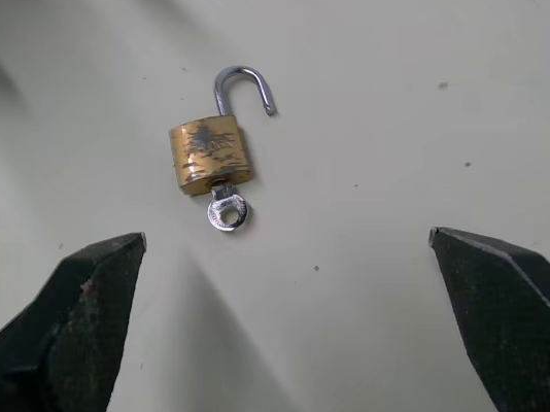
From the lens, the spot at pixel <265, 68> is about 16 centimetres away.
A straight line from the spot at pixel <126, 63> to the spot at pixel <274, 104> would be 7 centimetres long.
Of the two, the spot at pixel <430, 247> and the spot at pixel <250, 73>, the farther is the spot at pixel <250, 73>.
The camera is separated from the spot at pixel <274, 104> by 15 centimetres.
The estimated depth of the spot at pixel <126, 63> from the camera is 17 centimetres.
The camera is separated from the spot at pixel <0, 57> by 17 centimetres.
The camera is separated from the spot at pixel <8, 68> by 17 centimetres.
